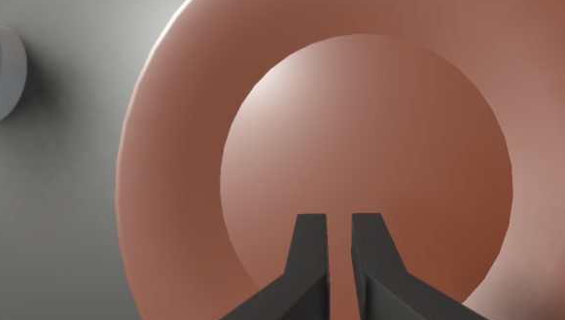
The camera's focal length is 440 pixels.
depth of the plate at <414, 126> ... 17.4cm.
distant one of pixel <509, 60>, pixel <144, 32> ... Pixel <144, 32>.
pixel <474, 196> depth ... 16.4cm.
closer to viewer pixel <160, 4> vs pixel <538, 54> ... Pixel <538, 54>.
